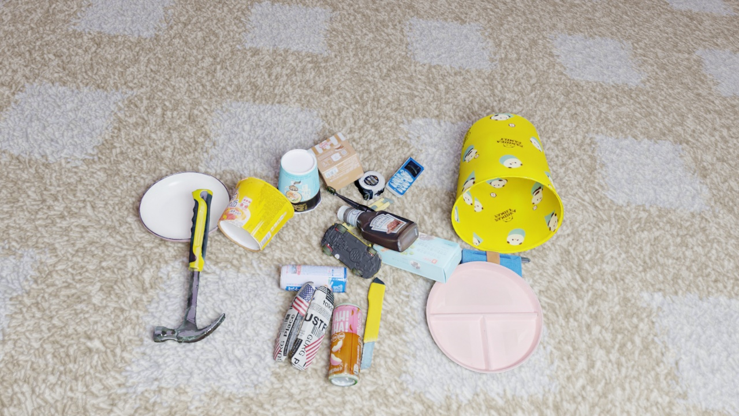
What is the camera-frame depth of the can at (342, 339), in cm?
99.6
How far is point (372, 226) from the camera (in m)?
1.113
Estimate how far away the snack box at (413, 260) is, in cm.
111.3
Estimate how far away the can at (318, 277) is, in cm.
107.9
